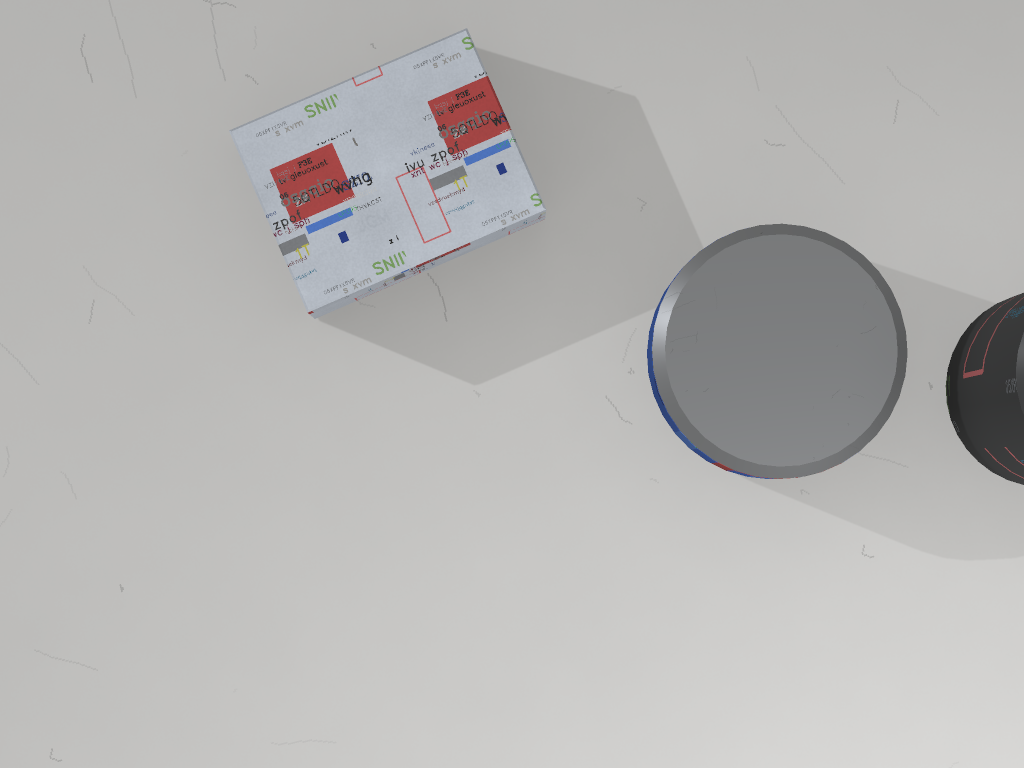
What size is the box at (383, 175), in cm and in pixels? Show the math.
Actual span ~ 8.6 cm
Edges: (270, 225), (507, 122)
Span in the image = sqrt((507 - 270)**2 + (225 - 122)**2) = 258 px
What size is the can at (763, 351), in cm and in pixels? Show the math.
Actual span ~ 8.6 cm
Edges: (647, 351), (907, 351)
Span in the image = 907 - 647 = 260 px
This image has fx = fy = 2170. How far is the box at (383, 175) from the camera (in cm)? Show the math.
Depth = focal length * actual span / span in the image = 2170 * 8.6 / 258 = 72.3 cm
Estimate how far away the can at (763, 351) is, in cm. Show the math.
Depth = focal length * actual span / span in the image = 2170 * 8.6 / 260 = 71.8 cm
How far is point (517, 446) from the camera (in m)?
0.750
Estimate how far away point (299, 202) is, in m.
0.725
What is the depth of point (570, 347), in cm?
75.2
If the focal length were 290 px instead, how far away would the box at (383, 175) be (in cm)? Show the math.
Depth = focal length * actual span / span in the image = 290 * 8.6 / 258 = 9.7 cm
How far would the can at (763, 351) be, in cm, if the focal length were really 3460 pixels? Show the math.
Depth = focal length * actual span / span in the image = 3460 * 8.6 / 260 = 114.4 cm
